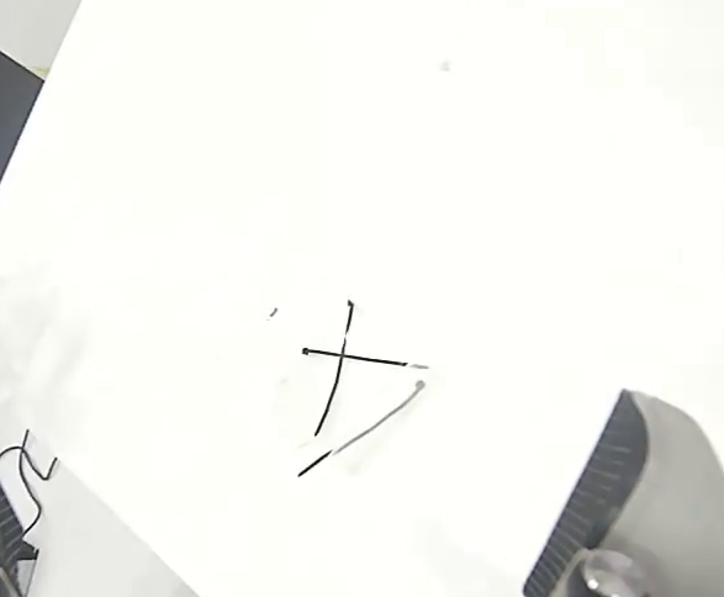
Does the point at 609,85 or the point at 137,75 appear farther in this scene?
the point at 137,75

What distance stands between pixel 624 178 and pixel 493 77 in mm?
113

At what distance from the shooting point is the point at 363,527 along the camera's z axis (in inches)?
13.96

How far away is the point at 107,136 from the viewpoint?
606 millimetres

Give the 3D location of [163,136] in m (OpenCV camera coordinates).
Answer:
(-0.185, -0.157, 0.563)

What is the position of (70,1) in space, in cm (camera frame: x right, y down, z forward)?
(-106.5, -111.7, 216.6)

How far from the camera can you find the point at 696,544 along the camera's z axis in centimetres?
8.7

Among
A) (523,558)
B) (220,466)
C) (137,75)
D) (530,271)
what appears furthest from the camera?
(137,75)

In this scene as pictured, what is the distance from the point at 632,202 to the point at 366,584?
261 mm

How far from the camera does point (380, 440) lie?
1.212 feet

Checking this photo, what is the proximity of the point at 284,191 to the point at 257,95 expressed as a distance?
0.104 m

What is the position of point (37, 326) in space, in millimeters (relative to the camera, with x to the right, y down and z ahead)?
(-330, 22, 565)

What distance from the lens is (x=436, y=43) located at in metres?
0.449

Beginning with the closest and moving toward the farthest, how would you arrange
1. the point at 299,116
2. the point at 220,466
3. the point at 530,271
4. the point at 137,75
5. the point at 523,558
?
the point at 523,558, the point at 530,271, the point at 220,466, the point at 299,116, the point at 137,75

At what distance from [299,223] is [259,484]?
0.195 m

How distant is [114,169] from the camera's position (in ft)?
1.920

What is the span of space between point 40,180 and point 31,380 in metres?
0.245

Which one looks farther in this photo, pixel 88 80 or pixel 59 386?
pixel 88 80

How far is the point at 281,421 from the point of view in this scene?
40.4 centimetres

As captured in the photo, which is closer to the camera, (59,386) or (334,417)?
(334,417)

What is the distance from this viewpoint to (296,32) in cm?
51.9

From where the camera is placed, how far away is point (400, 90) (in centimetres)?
45.1

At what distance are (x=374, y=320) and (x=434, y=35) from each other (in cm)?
20.6
